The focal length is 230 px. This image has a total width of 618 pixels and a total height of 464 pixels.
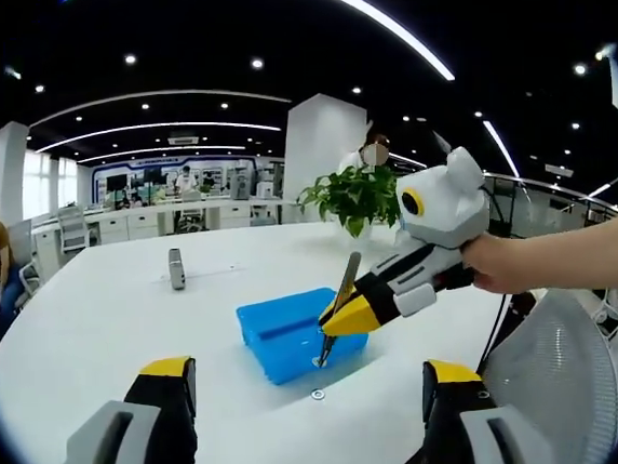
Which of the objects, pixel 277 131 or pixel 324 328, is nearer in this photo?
pixel 324 328

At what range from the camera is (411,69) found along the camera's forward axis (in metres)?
2.101

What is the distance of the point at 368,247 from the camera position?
881 mm

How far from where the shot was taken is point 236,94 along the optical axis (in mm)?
3164

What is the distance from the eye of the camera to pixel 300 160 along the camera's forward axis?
10.593 ft

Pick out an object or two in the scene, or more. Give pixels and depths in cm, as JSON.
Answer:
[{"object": "tweezers", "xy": [337, 307], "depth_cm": 18.4}, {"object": "potted plant", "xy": [355, 197], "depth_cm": 69.2}, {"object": "container", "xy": [279, 333], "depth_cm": 31.8}]

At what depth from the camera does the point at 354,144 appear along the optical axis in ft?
10.283

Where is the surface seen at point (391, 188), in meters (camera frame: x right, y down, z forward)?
(0.283, -0.152, 0.740)

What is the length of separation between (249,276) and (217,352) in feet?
0.930

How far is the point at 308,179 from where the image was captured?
3.100 meters

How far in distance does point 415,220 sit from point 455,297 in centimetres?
39.9

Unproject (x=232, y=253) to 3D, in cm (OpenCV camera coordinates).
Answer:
(-25.1, 6.9, 71.9)

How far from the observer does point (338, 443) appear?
14.2 centimetres

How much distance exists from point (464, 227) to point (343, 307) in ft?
0.388

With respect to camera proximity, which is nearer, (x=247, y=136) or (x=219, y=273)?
(x=219, y=273)

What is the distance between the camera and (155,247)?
750 mm

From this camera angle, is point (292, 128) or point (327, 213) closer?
point (327, 213)

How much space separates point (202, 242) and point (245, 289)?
18.46 inches
